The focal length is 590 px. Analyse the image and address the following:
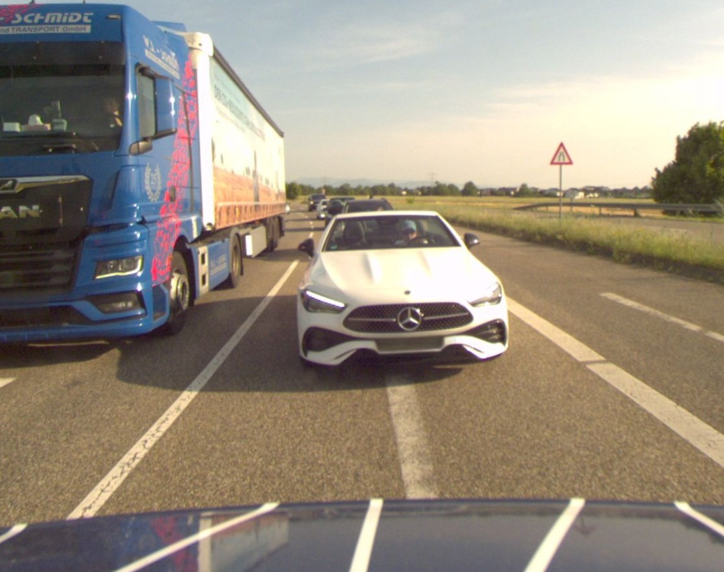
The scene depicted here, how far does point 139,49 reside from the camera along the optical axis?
613 cm

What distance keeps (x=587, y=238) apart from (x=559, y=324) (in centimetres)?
832

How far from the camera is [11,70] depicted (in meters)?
5.56

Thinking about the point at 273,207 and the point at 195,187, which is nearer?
the point at 195,187

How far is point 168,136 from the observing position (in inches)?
235

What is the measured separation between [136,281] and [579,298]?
6.41m

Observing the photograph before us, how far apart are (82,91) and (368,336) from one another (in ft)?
12.1

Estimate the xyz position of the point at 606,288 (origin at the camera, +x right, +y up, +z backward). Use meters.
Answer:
(4.06, -0.02, -9.89)

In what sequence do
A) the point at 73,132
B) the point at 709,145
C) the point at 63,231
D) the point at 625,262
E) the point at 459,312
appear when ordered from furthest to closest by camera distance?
1. the point at 709,145
2. the point at 625,262
3. the point at 73,132
4. the point at 63,231
5. the point at 459,312

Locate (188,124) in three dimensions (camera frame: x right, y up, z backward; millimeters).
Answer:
(-2327, 2165, -7777)

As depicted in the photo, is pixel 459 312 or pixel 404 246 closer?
pixel 459 312

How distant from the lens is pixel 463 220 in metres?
29.1

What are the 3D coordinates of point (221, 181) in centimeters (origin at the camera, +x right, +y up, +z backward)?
(-223, 167, -935)

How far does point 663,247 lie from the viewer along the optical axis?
12.4m

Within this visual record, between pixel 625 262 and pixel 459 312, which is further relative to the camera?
pixel 625 262

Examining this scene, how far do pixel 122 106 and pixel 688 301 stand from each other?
8.07 m

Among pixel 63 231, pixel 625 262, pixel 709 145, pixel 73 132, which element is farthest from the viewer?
pixel 709 145

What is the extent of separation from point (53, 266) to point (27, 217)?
1.66 ft

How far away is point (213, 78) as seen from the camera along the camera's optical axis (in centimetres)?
886

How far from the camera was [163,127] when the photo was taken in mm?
5886

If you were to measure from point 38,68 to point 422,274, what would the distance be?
4.16 metres

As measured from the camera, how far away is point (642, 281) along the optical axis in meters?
10.6

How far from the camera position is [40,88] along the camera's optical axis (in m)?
5.66
